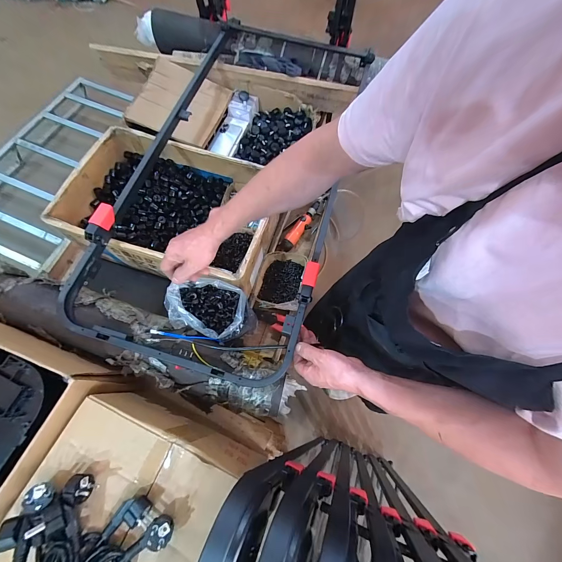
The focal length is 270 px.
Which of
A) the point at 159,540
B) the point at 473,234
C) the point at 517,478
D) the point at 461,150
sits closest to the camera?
the point at 461,150

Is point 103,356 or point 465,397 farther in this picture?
point 103,356

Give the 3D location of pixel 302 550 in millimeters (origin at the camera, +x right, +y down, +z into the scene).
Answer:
(27, 344, 349)

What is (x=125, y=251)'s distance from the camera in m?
0.672

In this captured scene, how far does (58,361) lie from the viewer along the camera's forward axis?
49.1cm

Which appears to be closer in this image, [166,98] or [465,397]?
[465,397]

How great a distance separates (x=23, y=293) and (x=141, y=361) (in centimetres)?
31.1

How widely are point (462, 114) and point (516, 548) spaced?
5.698ft

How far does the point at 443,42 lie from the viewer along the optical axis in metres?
0.224

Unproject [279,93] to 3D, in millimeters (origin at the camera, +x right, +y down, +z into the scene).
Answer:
(-5, -637, 931)

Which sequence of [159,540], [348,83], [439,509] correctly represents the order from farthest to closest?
[439,509] → [348,83] → [159,540]

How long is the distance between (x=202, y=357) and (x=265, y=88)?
0.900m

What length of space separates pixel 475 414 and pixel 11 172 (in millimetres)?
2649

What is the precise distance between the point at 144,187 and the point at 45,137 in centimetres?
185.9

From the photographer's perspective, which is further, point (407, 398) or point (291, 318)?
point (291, 318)

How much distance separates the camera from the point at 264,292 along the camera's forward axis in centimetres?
80.0

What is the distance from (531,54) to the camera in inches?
7.39

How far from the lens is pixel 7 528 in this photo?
0.380 meters

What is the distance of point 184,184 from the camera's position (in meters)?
0.842

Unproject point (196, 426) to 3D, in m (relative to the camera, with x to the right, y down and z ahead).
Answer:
(-0.173, 0.300, 0.563)

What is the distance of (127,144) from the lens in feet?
2.765

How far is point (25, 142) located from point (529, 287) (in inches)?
99.23

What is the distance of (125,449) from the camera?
0.444m
